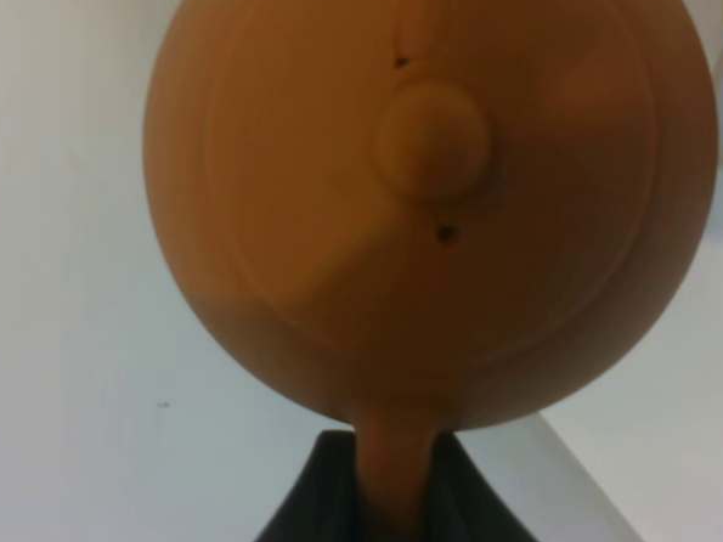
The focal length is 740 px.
<question>Camera-to-pixel 542,492 range?
(a) 7.9 cm
(b) 16.5 cm
(c) 34.4 cm
(d) 3.8 cm</question>
<answer>c</answer>
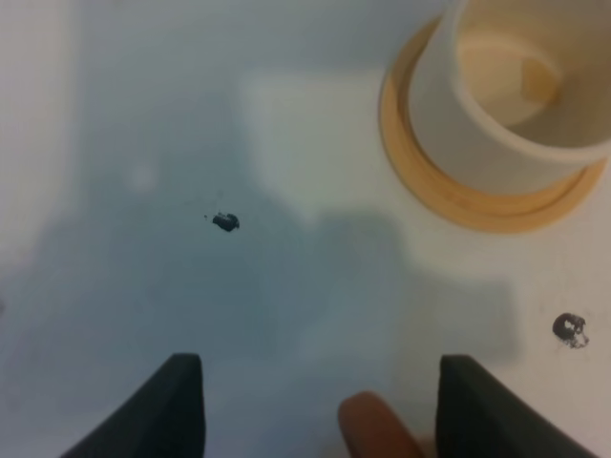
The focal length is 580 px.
<question>Camera-to-pixel 343,361 range?
(a) 25.3 cm
(b) 17.0 cm</question>
<answer>b</answer>
